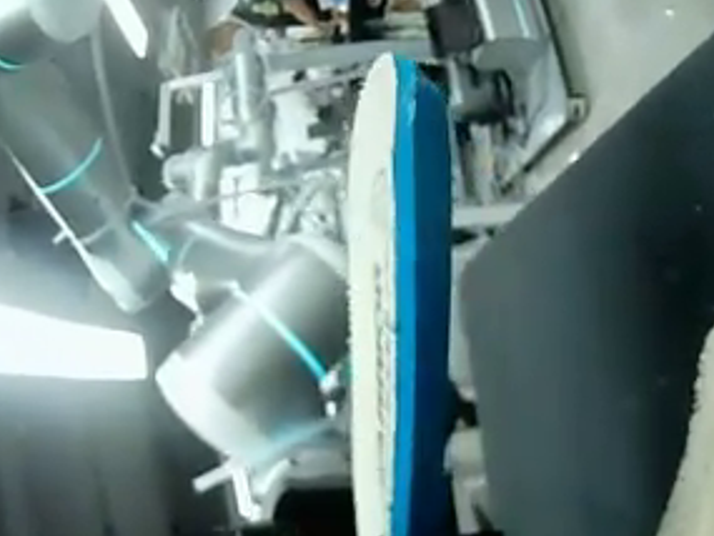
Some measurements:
What is the distance between the camera and the spot at <41, 464>? Use cm.
The depth at the spot at <41, 464> is 297 cm.
Need to know the nearer one: the spot at <181, 13> or the spot at <316, 339>.
Between the spot at <316, 339> and the spot at <181, 13>, the nearer to the camera turns out to be the spot at <316, 339>.
Checking: how far is the spot at <665, 489> from my camera right now? Use cm.
The depth of the spot at <665, 489> is 24 cm.
hey which is further back, the spot at <479, 56> or the spot at <36, 502>
Of the spot at <479, 56> and the spot at <36, 502>, the one farther from the camera is the spot at <36, 502>.
Could you estimate how far the spot at <124, 71> is from the camera? Use cm.
Looking through the camera, the spot at <124, 71> is about 433 cm away.
Distance of the spot at <124, 71> relative to the spot at <36, 502>? Use cm.
The distance of the spot at <36, 502> from the spot at <124, 71> is about 363 cm.
What distance separates the spot at <41, 464> from the spot at <479, 56>? Use cm.
The spot at <479, 56> lies at a distance from the spot at <41, 464> of about 350 cm.
